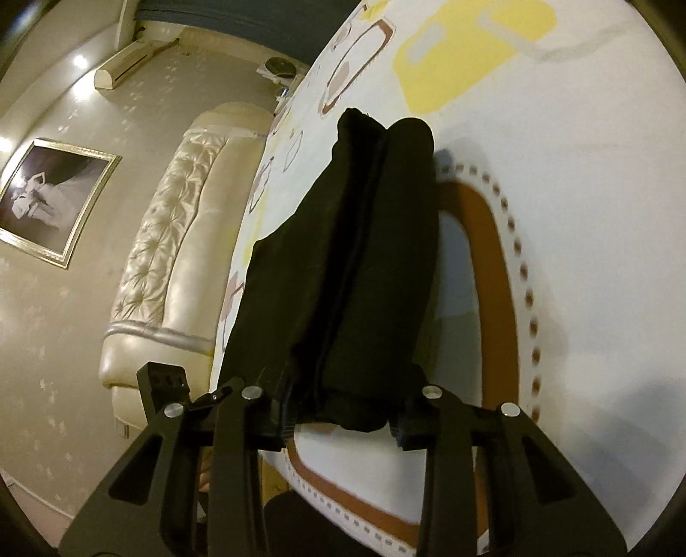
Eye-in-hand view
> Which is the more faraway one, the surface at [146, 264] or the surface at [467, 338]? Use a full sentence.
Seen from the camera, of the surface at [146, 264] and the surface at [467, 338] the further one is the surface at [146, 264].
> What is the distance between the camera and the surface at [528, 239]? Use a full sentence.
The depth of the surface at [528, 239] is 9.7 cm.
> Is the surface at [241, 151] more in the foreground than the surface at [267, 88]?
yes
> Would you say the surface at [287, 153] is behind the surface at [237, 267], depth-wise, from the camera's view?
no
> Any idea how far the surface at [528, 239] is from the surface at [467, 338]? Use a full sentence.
Measured point to point, the surface at [528, 239] and the surface at [467, 338] are 5.5 cm apart.
